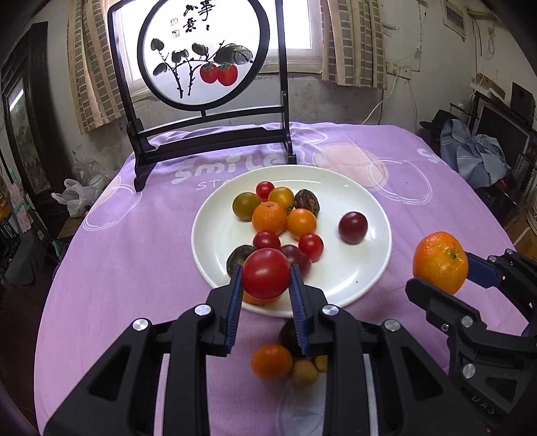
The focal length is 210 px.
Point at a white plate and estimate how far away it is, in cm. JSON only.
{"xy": [375, 268], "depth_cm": 19.6}
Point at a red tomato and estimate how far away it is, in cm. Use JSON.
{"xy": [265, 273], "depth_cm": 10.3}
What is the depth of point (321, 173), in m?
0.328
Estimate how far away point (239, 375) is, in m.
0.156
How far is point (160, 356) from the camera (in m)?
0.063
